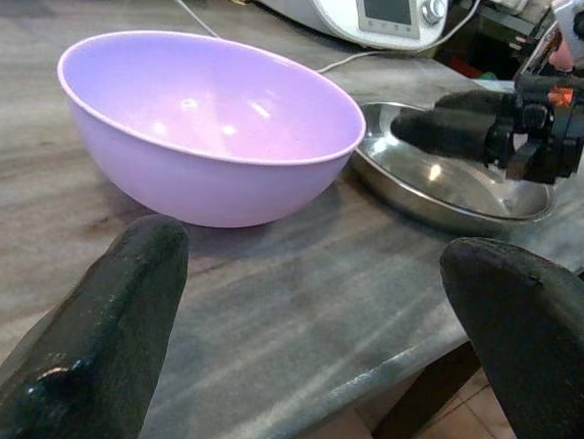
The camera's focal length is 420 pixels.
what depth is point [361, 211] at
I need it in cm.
25.4
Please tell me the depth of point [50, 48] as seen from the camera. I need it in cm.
32.9
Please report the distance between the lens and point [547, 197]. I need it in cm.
26.9
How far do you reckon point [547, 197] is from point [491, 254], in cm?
22.6
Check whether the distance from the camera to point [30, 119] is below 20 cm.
no
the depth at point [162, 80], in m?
0.242
